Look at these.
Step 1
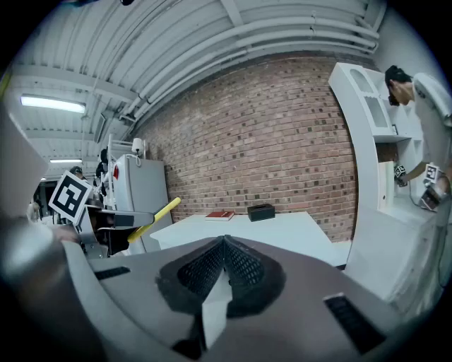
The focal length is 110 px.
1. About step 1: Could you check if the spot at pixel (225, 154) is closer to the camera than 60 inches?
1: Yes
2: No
1
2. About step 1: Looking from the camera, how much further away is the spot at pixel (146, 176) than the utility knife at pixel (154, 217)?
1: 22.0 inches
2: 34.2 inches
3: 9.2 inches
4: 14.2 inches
2
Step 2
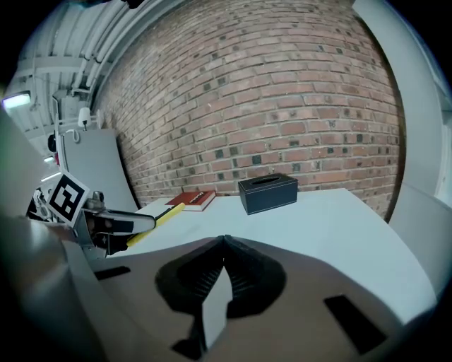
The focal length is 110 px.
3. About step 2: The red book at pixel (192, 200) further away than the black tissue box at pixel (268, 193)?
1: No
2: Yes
2
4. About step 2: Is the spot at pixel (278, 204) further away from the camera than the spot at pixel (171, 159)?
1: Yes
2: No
2
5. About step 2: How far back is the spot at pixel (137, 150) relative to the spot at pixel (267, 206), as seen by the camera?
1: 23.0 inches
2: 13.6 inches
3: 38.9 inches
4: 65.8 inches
2
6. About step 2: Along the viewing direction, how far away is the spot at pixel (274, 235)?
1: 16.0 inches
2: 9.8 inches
2
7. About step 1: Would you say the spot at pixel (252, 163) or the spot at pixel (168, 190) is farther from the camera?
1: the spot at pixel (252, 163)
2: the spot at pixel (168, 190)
2
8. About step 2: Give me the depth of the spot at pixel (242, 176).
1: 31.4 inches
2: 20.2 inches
2
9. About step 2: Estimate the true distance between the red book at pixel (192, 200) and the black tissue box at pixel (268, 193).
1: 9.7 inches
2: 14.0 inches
2
